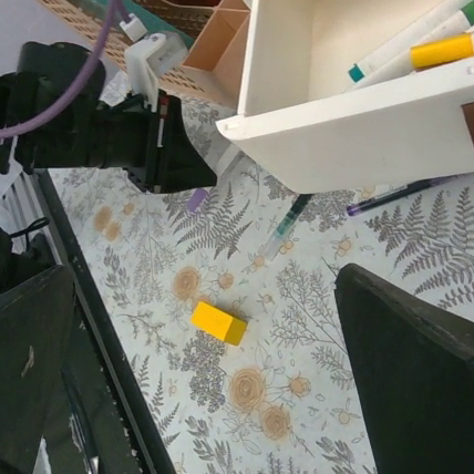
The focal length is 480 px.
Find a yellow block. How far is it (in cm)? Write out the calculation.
Location: (218, 322)
Endpoints: (193, 311), (242, 336)
Apparent span = √((242 - 193)² + (336 - 311)²) = 55 px
True span ≈ 5.6 cm
Depth = focal length × true span / apparent span = 480 × 5.6 / 55 = 48.9 cm
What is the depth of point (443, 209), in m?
0.40
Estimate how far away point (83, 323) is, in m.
0.64
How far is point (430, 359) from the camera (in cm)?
8.6
